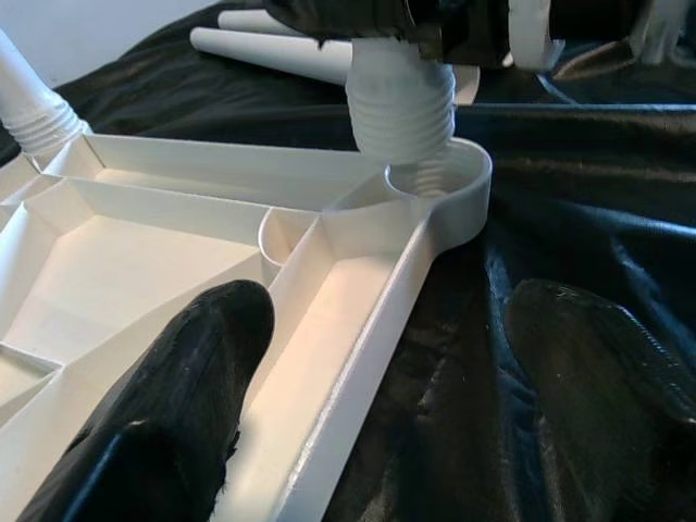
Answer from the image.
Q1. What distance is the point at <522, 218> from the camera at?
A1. 26 cm.

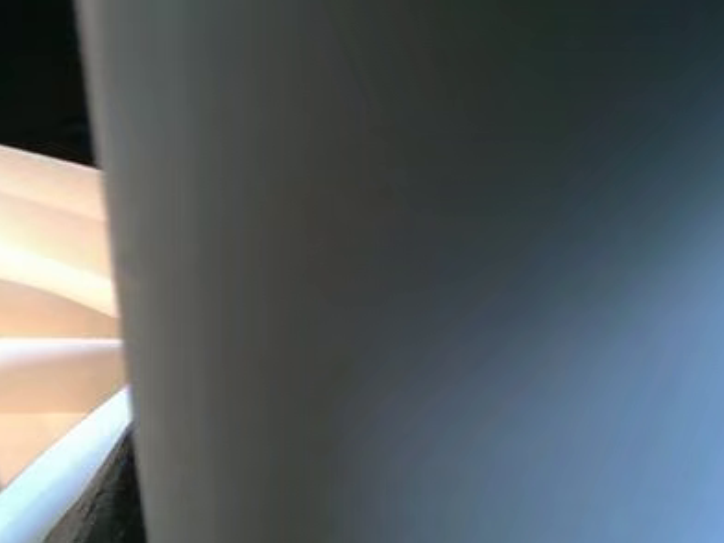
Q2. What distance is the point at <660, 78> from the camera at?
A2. 5 cm.

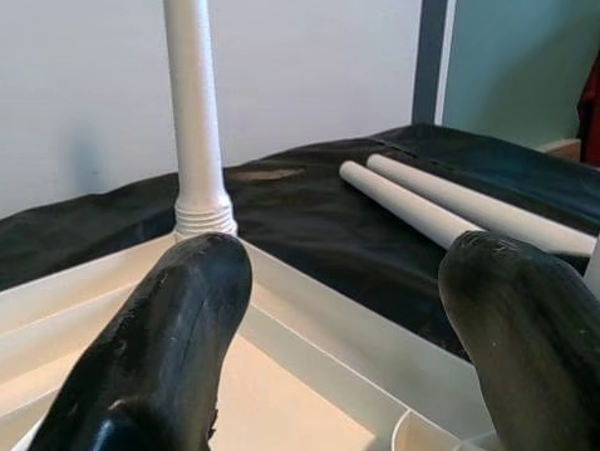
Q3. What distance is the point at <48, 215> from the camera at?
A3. 59 cm.

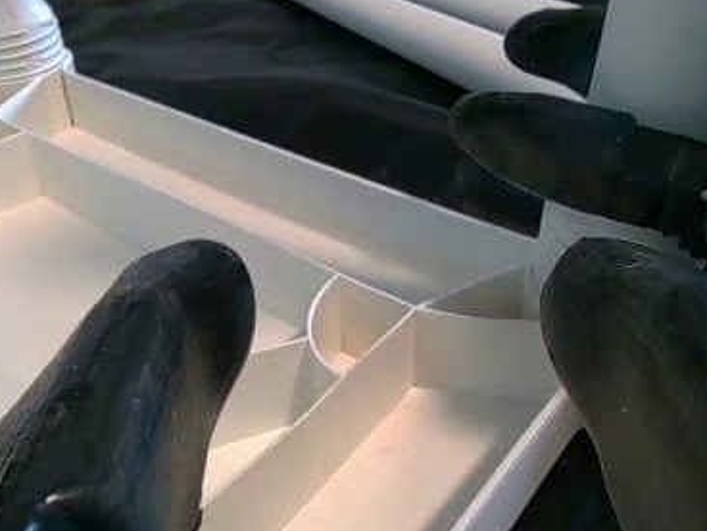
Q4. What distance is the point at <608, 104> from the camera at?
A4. 21 cm.

